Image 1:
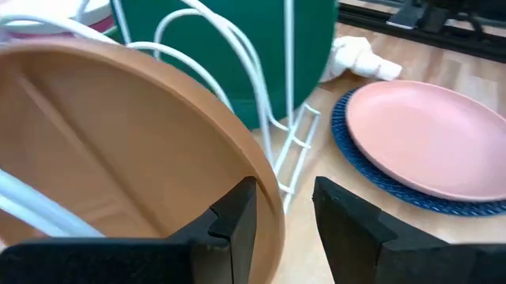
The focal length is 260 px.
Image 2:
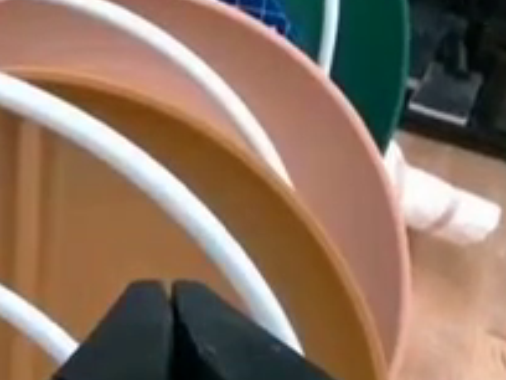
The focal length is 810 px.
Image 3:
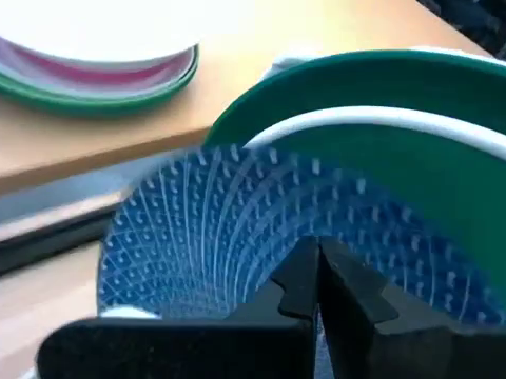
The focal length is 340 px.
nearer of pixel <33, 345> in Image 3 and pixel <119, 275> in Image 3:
Pixel <119, 275> in Image 3.
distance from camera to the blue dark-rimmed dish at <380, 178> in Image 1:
25.9 cm.
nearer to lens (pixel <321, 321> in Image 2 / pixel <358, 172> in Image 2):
Pixel <321, 321> in Image 2.
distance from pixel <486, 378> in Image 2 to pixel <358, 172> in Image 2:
23.1 cm.
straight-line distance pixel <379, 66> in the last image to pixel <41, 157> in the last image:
32.9 cm.
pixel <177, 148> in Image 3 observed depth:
42.2 cm.
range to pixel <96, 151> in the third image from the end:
15.3 cm.
